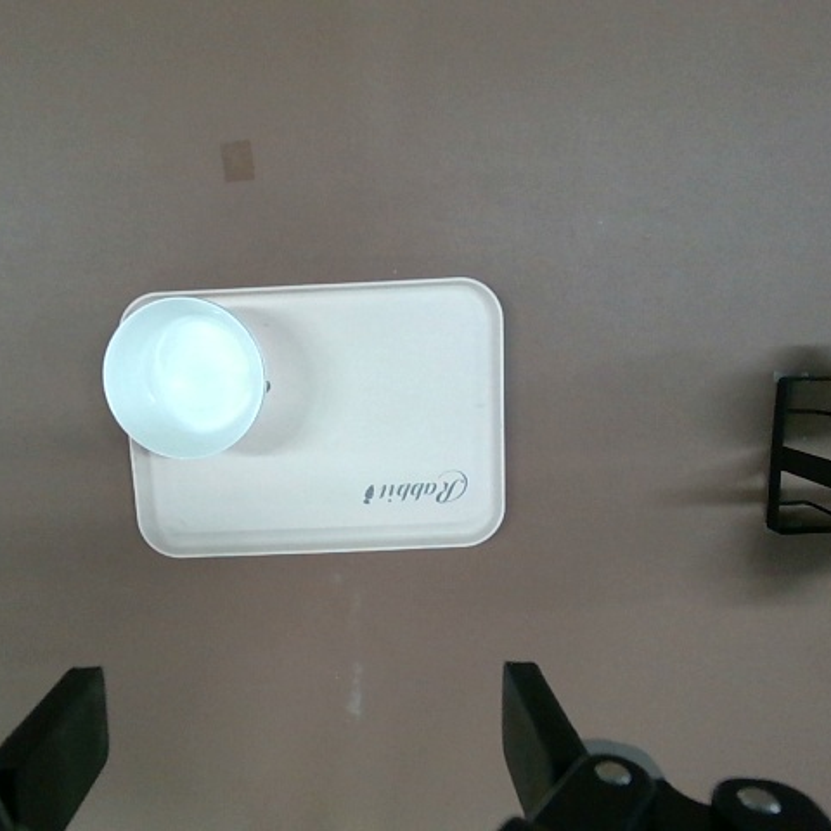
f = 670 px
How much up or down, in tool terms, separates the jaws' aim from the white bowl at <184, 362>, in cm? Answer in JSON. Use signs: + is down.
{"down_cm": -7.7}

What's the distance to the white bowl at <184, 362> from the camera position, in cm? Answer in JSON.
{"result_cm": 53.1}

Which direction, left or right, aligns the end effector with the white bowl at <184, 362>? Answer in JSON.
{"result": "left"}

